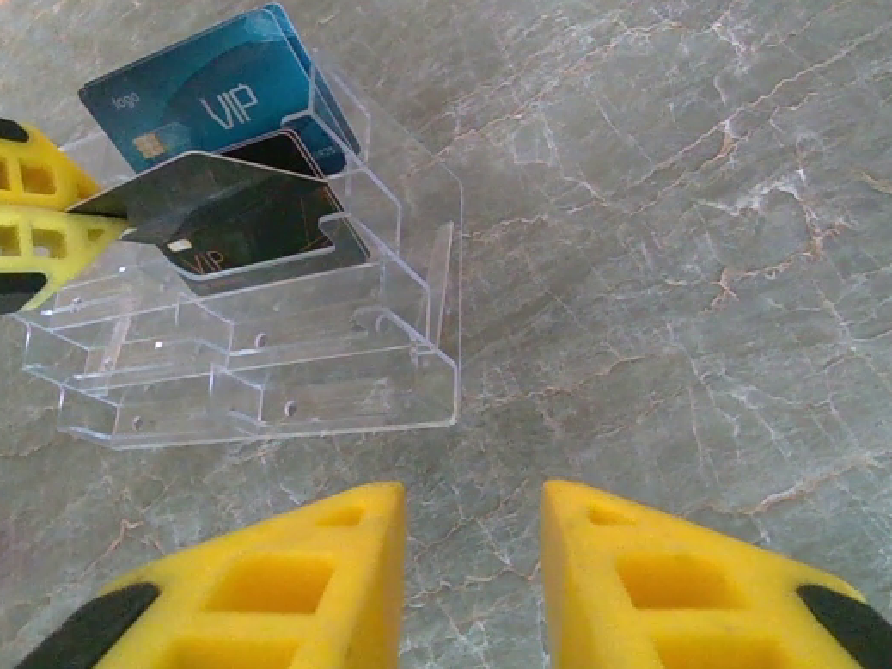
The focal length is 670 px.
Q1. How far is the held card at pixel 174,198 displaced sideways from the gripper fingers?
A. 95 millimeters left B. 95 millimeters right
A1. A

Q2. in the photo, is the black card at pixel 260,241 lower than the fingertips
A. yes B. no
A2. B

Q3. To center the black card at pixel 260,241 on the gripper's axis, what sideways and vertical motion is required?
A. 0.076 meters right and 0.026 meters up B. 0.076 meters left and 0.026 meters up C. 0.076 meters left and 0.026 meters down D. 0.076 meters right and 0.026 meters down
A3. C

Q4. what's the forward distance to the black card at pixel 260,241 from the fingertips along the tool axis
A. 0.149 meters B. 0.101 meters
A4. A

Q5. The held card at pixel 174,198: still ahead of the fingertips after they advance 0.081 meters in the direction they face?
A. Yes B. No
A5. A

